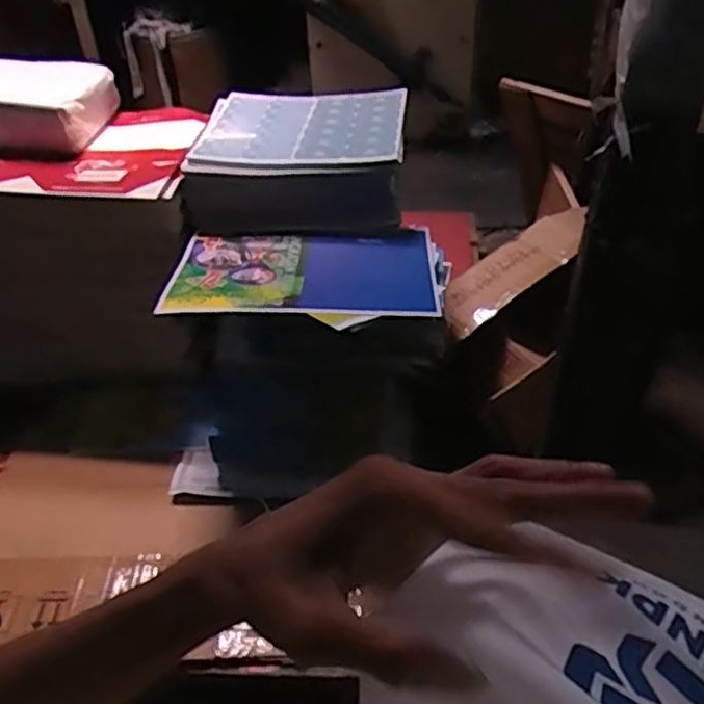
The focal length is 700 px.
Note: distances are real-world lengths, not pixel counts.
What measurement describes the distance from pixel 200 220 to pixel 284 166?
0.196 meters

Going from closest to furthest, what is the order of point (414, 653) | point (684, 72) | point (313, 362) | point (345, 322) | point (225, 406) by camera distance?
point (414, 653)
point (684, 72)
point (345, 322)
point (313, 362)
point (225, 406)

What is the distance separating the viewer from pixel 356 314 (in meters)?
1.083

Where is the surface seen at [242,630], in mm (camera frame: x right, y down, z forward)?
(-174, 444, 1112)

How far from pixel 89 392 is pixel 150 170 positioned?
25.06 inches

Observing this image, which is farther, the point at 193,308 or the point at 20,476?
the point at 20,476

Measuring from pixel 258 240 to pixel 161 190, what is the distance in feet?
0.658

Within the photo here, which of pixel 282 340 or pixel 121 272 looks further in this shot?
pixel 121 272

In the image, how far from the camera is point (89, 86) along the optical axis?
1.438 meters

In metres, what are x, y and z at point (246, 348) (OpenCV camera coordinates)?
(-0.188, -0.006, 1.247)

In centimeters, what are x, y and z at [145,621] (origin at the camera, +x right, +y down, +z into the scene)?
(-8.8, 11.5, 29.8)

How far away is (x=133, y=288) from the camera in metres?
1.504

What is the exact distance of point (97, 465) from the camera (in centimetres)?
145.9

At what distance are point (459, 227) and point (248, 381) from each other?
1.031 metres

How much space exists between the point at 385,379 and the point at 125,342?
2.214 ft

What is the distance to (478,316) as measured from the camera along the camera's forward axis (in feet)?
4.809

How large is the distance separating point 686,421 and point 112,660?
63.74 inches

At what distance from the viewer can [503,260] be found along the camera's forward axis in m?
1.527

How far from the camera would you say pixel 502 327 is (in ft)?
4.736

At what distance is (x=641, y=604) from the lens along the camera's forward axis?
0.338 m

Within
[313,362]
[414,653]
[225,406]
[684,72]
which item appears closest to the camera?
[414,653]

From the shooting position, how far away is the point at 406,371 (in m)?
1.235
